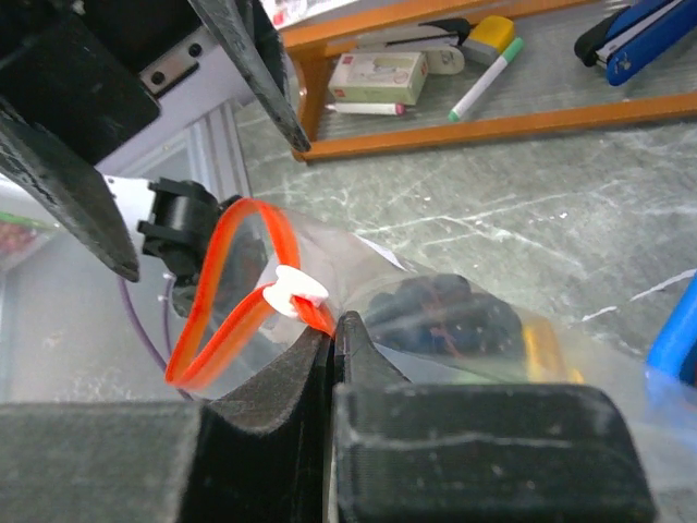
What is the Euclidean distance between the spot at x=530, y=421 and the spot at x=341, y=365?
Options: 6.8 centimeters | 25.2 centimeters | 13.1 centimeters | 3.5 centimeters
6.8 centimeters

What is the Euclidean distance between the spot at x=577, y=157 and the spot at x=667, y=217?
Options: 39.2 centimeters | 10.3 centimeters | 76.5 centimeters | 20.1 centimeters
10.3 centimeters

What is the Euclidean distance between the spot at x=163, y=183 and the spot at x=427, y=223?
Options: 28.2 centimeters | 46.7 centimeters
28.2 centimeters

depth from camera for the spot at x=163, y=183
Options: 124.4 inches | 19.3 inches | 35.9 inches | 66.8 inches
19.3 inches

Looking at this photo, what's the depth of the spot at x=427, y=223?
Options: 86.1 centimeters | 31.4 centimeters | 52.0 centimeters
52.0 centimeters

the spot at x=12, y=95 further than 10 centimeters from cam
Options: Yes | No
Yes

